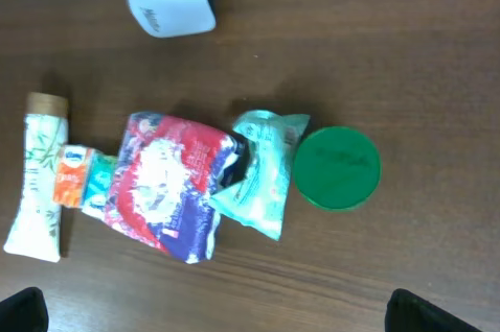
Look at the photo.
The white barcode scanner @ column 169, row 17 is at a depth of 382 millimeters.
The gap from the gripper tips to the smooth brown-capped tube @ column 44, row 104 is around 403 millimeters.
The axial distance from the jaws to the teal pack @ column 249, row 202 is 218 millimeters.
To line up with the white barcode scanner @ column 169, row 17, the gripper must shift left.
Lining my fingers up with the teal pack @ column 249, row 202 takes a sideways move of 34 millimeters to the right.
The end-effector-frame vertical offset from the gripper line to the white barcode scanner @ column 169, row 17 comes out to 84 millimeters up.
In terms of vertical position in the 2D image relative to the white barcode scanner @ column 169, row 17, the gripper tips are further down.
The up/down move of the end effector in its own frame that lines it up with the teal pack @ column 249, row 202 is 80 millimeters down.
